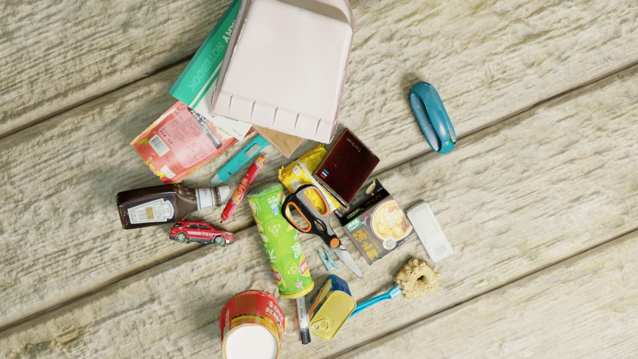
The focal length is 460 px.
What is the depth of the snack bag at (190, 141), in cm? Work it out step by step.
Opposite edges: (151, 171), (210, 121)
Actual span ≈ 13.9 cm
Span in the image = sqrt((210 - 151)^2 + (171 - 121)^2) = 77 px
Depth = focal length * actual span / span in the image = 460 * 13.9 / 77 = 83.0 cm
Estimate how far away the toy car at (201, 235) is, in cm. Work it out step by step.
Opposite edges: (170, 230), (234, 236)
Actual span ≈ 12.1 cm
Span in the image = sqrt((234 - 170)^2 + (236 - 230)^2) = 64 px
Depth = focal length * actual span / span in the image = 460 * 12.1 / 64 = 87.0 cm
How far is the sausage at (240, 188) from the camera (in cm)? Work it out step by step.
Opposite edges: (264, 153), (221, 222)
Actual span ≈ 15.1 cm
Span in the image = sqrt((264 - 221)^2 + (222 - 153)^2) = 81 px
Depth = focal length * actual span / span in the image = 460 * 15.1 / 81 = 85.8 cm
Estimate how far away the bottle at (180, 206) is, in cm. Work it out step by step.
Opposite edges: (118, 211), (230, 193)
Actual span ≈ 20.7 cm
Span in the image = sqrt((230 - 118)^2 + (211 - 193)^2) = 113 px
Depth = focal length * actual span / span in the image = 460 * 20.7 / 113 = 84.3 cm
